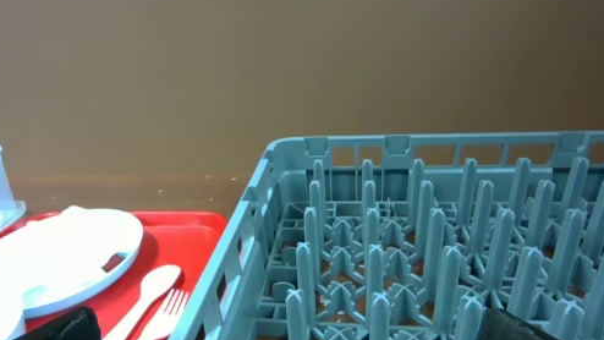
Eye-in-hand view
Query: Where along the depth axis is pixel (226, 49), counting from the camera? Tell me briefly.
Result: Roughly 58.1 cm from the viewpoint.
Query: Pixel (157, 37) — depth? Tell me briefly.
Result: Approximately 58.4 cm.
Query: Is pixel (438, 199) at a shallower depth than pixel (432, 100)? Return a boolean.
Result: true
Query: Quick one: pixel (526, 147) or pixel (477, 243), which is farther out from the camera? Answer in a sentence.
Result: Pixel (526, 147) is further away.
